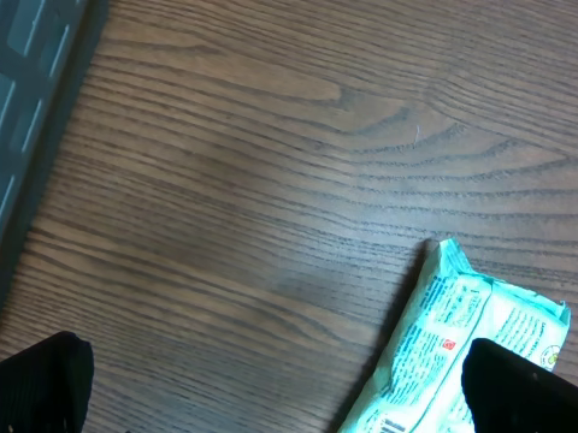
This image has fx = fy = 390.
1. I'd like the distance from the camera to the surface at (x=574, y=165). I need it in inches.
8.7
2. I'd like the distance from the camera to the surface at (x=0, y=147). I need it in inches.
6.1
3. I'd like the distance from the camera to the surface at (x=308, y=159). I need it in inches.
8.6
